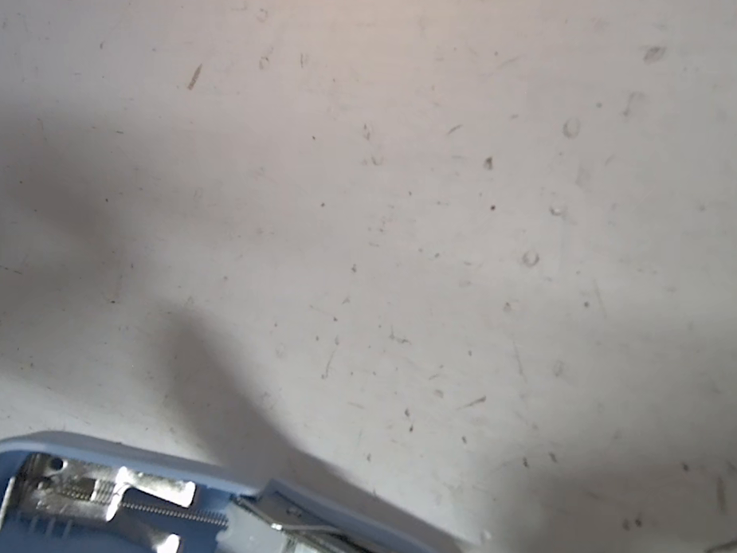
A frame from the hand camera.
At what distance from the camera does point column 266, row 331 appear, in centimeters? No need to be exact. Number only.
15
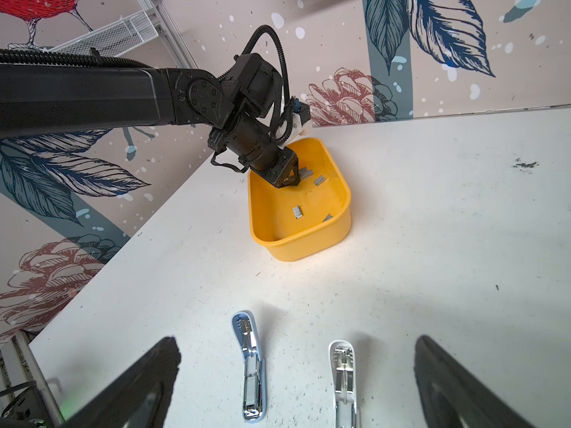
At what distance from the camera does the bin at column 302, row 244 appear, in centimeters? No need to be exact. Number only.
35
